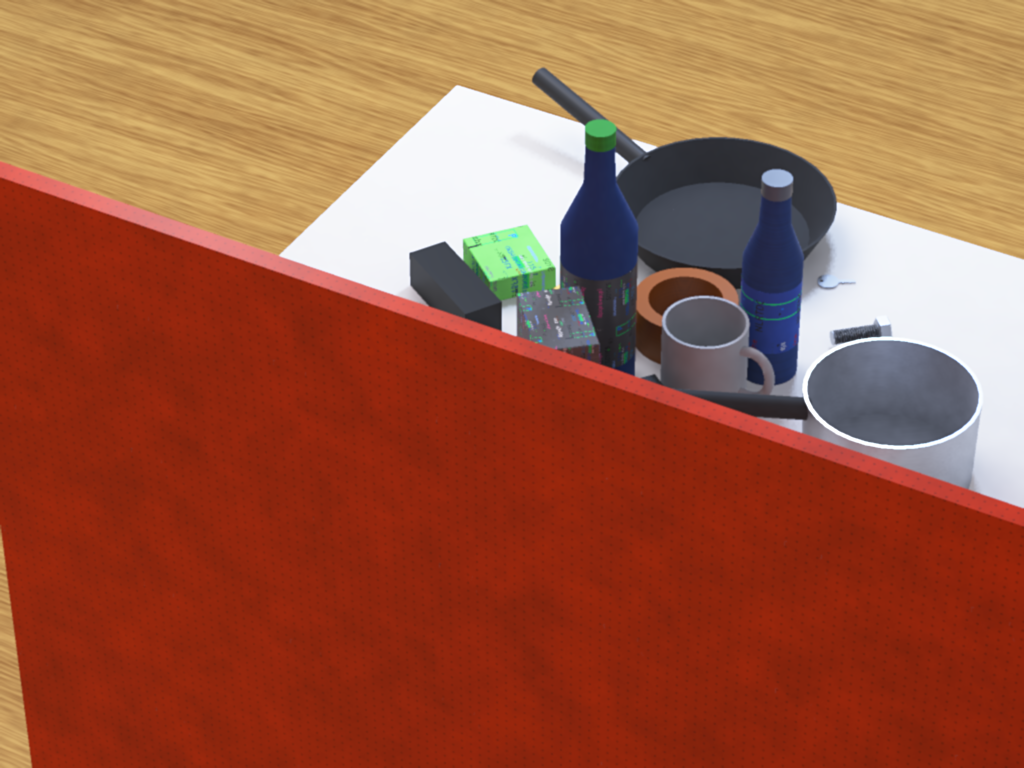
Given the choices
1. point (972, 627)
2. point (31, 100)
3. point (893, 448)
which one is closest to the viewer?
point (972, 627)

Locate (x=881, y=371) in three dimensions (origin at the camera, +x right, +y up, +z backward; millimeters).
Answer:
(361, 12, -3273)

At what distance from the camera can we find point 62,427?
308.2cm

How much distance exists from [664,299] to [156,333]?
67.1 cm

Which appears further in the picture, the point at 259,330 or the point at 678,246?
the point at 678,246

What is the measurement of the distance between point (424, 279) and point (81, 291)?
1.842ft

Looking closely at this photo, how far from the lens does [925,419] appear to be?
329.2 centimetres

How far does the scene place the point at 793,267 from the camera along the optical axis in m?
3.266

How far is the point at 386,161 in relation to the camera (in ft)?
12.011

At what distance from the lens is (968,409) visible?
127.09 inches

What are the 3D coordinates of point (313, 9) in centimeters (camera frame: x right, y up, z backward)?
(-31.5, 59.5, -532.5)

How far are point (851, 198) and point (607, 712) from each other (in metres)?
2.107

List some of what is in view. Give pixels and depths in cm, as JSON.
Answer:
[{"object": "bolt", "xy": [863, 332], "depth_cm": 338.7}, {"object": "bottle", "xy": [773, 282], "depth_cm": 326.8}]

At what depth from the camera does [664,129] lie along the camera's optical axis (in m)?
5.053

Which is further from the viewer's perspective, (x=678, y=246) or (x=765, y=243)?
(x=678, y=246)

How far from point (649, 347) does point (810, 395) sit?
212mm

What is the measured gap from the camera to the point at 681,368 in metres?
3.273

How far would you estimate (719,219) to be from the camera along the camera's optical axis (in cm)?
356.5
